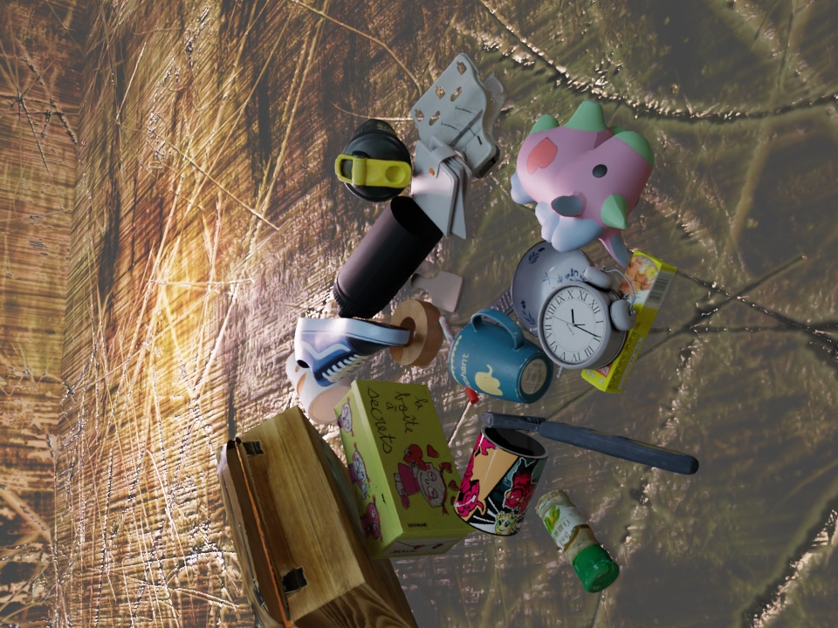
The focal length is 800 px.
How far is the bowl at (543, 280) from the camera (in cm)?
89.5
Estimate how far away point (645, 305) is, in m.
0.821
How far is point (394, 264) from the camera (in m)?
1.111
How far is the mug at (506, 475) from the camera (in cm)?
92.7
